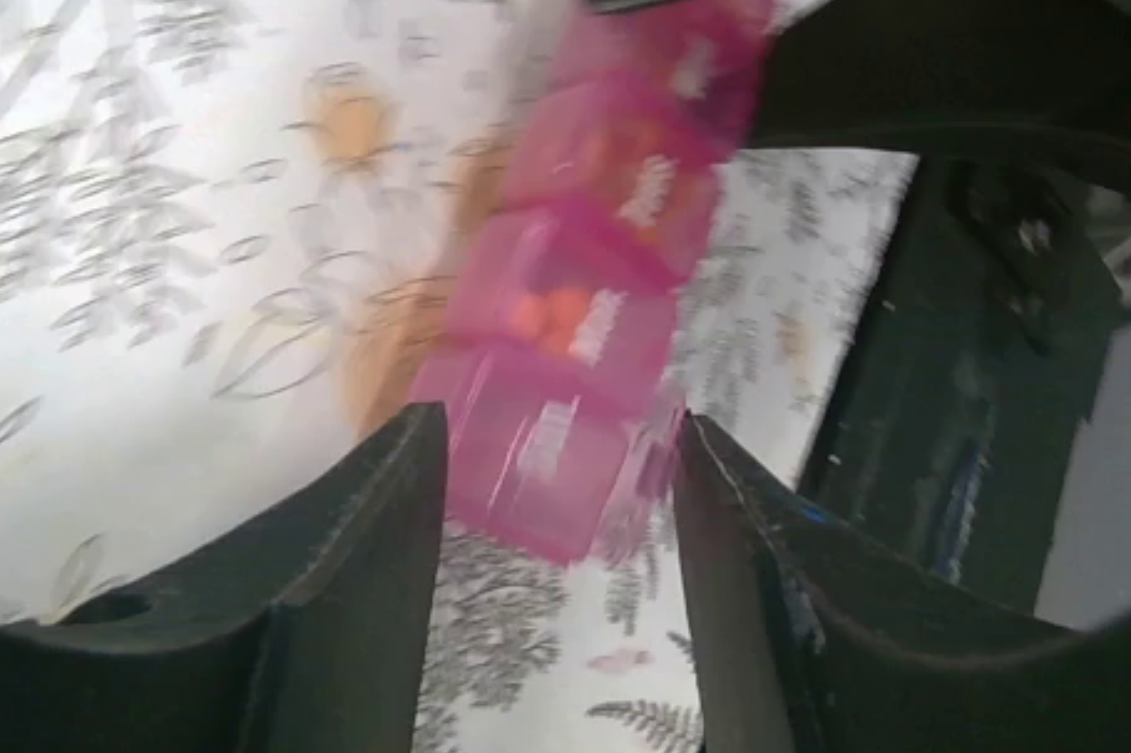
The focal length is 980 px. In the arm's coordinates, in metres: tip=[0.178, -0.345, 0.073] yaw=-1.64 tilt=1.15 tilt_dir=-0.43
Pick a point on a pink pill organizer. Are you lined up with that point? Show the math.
Pink pill organizer: at (545, 369)
Spot straight below the gripper: (497, 434)
Gap right in the image ≈ 0.008 m
Gap up in the image ≈ 0.011 m
Image right, in the arm's axes = (cos(yaw), sin(yaw)) = (cos(-1.64), sin(-1.64)) = (-0.069, -0.998)
Image up, in the arm's axes = (-sin(yaw), cos(yaw)) = (0.998, -0.069)
Move = gap right × image right + gap up × image up = 0.008 × (-0.069, -0.998) + 0.011 × (0.998, -0.069) = (0.010, -0.009) m
Goal = tip + move = (0.178, -0.345) + (0.010, -0.009) = (0.188, -0.354) m
Length of the move = √(0.010² + (-0.009)²) = 0.013 m
Lined up (within 0.02 m)? 0.013 < 0.02, so yes
